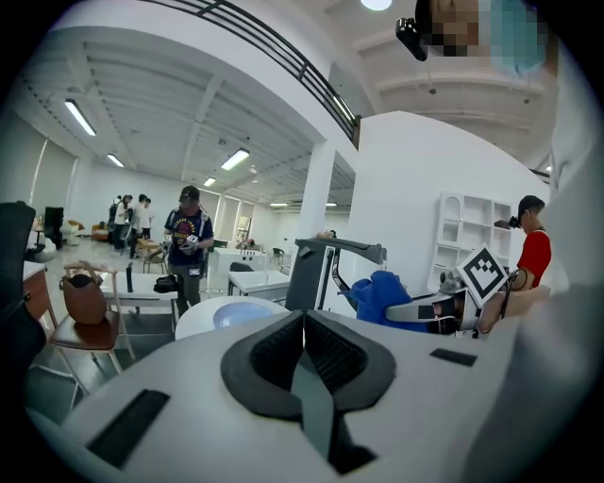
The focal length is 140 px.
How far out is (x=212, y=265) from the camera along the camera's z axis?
11.452 ft

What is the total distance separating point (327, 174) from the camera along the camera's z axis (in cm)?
176.9

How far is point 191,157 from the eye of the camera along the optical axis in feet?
9.330

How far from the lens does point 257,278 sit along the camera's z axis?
151.1 centimetres

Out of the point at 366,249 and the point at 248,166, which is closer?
the point at 366,249

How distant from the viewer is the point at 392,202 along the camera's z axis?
6.346 feet

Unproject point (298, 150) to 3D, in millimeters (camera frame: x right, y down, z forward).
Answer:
(-61, -1670, 2388)

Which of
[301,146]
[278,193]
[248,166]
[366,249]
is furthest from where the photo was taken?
[278,193]

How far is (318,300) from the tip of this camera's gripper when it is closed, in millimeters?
956

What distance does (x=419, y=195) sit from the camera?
167.3cm

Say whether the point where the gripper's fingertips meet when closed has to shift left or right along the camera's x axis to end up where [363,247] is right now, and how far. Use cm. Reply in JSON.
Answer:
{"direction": "right", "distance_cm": 40.7}

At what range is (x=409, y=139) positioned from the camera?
68.99 inches

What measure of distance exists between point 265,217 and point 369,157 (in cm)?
471.8

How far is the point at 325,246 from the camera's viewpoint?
1.015 metres

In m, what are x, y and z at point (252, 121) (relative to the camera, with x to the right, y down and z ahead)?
(-0.738, -1.781, 1.697)

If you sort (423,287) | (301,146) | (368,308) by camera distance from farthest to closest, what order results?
1. (301,146)
2. (423,287)
3. (368,308)

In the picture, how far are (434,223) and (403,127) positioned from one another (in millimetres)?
1776

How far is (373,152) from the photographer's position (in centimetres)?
218.0

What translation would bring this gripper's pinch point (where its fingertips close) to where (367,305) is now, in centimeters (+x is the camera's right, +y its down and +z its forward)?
(9.7, 5.1, 9.5)

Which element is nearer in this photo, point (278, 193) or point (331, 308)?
point (331, 308)

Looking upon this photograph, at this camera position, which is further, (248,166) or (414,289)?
(248,166)

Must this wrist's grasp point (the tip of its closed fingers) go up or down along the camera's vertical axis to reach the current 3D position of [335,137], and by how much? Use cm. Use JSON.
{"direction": "up", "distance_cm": 155.2}

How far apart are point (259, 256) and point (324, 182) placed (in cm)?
292.4

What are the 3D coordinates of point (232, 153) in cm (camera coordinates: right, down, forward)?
(-154.5, -194.5, 270.8)

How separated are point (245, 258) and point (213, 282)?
108.5 centimetres

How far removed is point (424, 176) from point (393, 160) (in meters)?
0.580

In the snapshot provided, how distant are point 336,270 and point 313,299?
0.285 m
